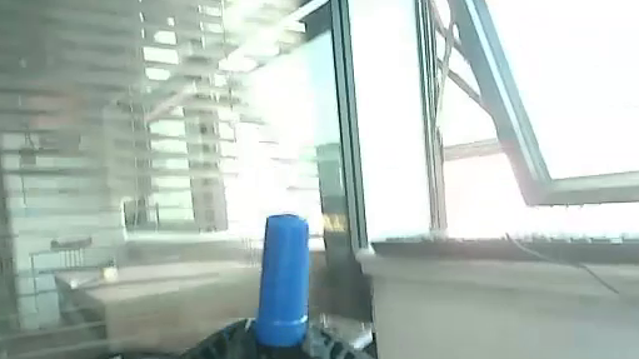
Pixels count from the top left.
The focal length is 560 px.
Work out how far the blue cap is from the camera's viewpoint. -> 12.0 centimeters
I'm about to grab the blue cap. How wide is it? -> 1.0 centimeters
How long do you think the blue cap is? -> 2.8 centimeters
